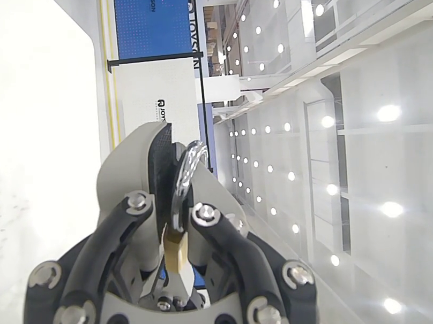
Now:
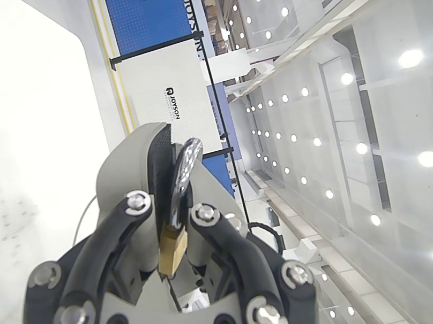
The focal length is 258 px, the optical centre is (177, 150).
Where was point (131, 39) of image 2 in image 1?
[132, 45]
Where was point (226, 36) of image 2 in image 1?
[222, 60]
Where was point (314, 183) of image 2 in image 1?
[282, 215]
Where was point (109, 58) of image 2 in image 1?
[107, 59]
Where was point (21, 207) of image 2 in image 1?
[14, 200]
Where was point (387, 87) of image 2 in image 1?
[363, 136]
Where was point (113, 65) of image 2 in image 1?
[110, 67]
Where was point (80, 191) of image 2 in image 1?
[69, 191]
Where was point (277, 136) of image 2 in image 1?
[255, 164]
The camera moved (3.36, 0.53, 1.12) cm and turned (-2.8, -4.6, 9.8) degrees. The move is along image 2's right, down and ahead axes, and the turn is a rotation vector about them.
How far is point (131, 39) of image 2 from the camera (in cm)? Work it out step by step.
Same point in image 1: (132, 45)
Lens distortion: small
Corrected for the turn = (132, 45) rotated by (2.8, 4.6, -9.8) degrees = (134, 39)
Disparity in x = 134 - 131 = 3 px, too small to triangulate
Depth: about 320.4 cm
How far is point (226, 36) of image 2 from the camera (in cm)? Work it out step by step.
Same point in image 1: (222, 60)
Lens distortion: small
Corrected for the turn = (222, 60) rotated by (2.8, 4.6, -9.8) degrees = (227, 36)
Disparity in x = 227 - 226 = 1 px, too small to triangulate
Depth: about 869.8 cm
